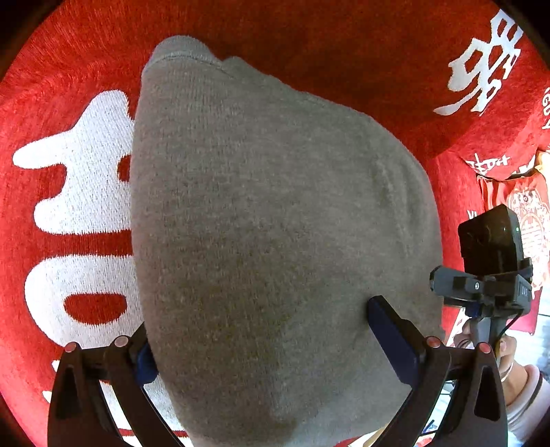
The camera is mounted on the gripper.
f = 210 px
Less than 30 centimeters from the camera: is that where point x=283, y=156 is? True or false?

true

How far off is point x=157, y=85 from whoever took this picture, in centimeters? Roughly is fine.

I'd say 7 centimeters.

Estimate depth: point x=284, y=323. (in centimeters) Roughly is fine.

It's roughly 9 centimeters from the lens.

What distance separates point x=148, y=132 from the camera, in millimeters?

The depth is 72 millimeters.

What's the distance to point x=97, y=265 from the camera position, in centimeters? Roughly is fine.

9 centimeters or so.

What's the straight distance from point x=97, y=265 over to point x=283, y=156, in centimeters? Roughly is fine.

About 12 centimeters, straight-line.

